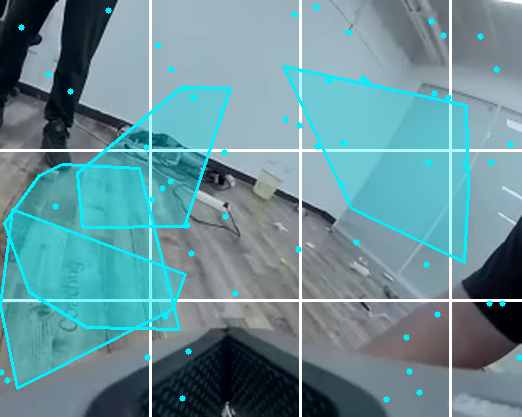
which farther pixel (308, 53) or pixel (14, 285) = Pixel (308, 53)
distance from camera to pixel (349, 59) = 9 feet
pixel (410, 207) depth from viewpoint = 9 feet
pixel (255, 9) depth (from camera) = 6 feet
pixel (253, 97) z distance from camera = 8 feet
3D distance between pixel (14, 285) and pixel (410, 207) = 11 feet
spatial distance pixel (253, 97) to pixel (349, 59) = 4 feet
